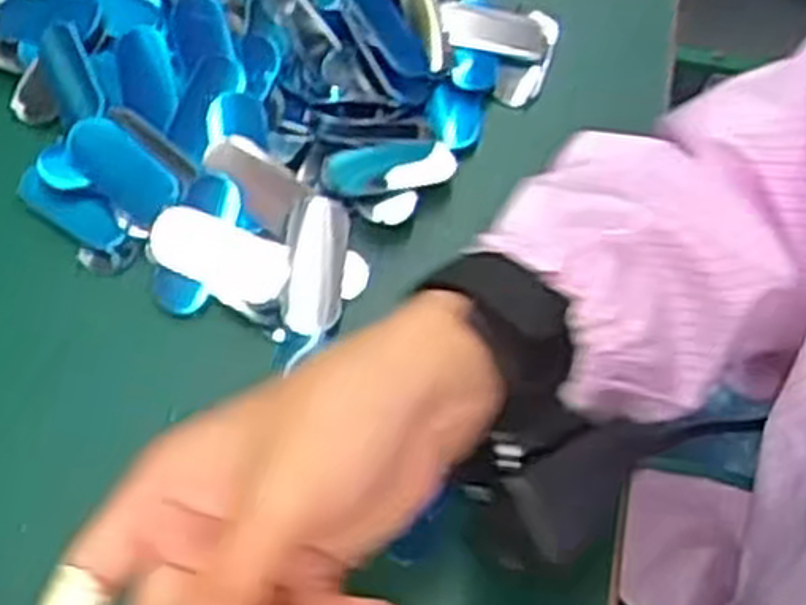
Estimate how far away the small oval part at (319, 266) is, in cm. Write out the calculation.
Endpoints: (322, 196), (307, 338)
True span ~ 5.9 cm
Span in pixels = sqrt((322 - 307)**2 + (338 - 196)**2) = 143 px
Focal length ~ 1170 px
Depth = focal length * true span / span in pixels = 1170 * 5.9 / 143 = 48.3 cm
